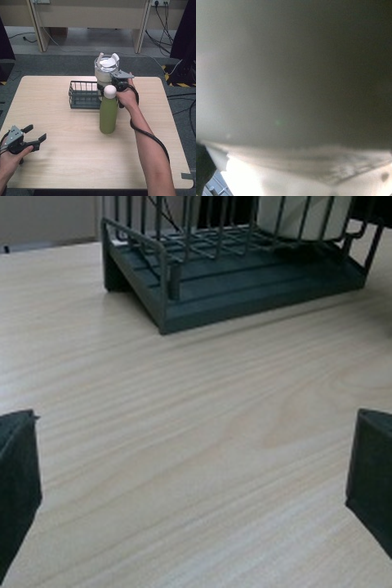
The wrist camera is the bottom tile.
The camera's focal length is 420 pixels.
<question>Report the depth value at the basket near [234, 266]. (in metres)</question>
<answer>0.355</answer>
<question>Can you estimate how far the basket near [234, 266] is from point [387, 374]? (in metres)</question>
<answer>0.150</answer>
<question>the camera and point [387, 374] less than 0.4 m apart? Yes or no?</question>
<answer>Yes</answer>
<question>Depth reading at point [137, 419]? (in metres)</question>
<answer>0.218</answer>
<question>camera to point [193, 403] distance pls
(in metres)</question>
<answer>0.234</answer>
<question>Say whether point [269, 585] sits closer to the lens than point [358, 387] does. Yes or no?</question>
<answer>Yes</answer>
<question>What's the range from the camera to point [385, 479]? (in metres)</question>
<answer>0.090</answer>
<question>Where along the depth axis is point [193, 484], counting from the camera? (in metres)</question>
<answer>0.183</answer>
